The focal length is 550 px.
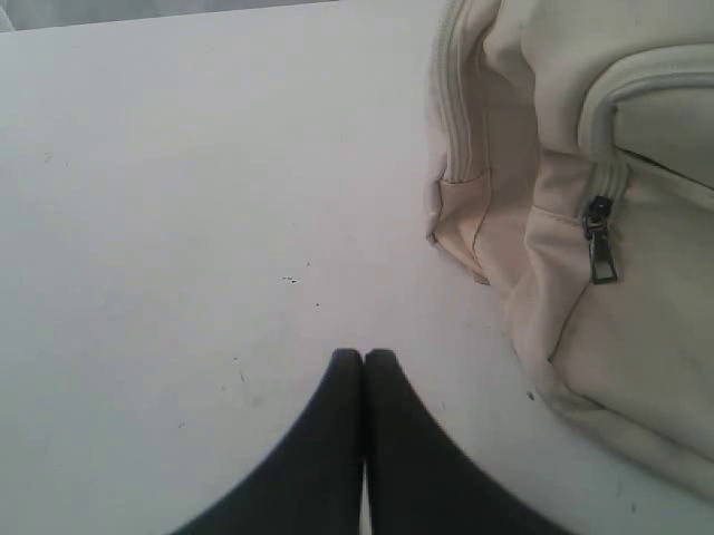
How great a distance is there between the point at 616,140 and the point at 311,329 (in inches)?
6.99

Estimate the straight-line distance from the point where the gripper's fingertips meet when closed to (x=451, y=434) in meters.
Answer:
0.14

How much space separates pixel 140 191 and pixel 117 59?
252 millimetres

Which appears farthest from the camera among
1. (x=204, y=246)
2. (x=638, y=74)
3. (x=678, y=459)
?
(x=204, y=246)

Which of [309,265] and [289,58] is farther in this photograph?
[289,58]

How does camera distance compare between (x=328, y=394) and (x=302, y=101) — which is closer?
(x=328, y=394)

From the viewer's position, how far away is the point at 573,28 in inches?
6.70

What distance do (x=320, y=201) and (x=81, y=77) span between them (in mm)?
331

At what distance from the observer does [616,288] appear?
249mm

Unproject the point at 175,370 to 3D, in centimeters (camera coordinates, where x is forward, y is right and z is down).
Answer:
(28.1, -9.1, 6.5)

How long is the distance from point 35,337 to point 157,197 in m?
0.13

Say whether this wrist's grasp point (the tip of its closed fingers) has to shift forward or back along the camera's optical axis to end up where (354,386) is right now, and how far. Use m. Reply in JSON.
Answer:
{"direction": "back", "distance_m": 0.022}

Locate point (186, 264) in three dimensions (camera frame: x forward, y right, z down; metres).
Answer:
(0.338, -0.103, 0.014)

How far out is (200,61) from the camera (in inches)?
21.93

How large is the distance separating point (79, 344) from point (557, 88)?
26.6cm

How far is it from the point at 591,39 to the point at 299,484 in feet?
0.50

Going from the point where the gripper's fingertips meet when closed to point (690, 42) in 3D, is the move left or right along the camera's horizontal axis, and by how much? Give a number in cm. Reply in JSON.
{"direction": "right", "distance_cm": 8.5}

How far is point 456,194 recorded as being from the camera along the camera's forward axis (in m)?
0.29

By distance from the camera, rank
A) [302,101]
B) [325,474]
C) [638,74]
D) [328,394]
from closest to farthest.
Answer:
[325,474] → [328,394] → [638,74] → [302,101]

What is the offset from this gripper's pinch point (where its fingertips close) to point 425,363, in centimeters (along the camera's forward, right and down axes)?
(15.3, 3.3, 2.8)

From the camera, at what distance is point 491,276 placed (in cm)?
29.5

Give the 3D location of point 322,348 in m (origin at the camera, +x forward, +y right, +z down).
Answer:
(0.284, -0.017, 0.055)

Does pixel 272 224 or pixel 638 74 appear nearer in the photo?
pixel 638 74

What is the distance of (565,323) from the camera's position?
0.24 m

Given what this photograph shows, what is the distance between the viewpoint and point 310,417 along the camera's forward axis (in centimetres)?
8.8

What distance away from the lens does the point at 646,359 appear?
0.734 ft

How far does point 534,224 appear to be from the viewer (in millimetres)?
275
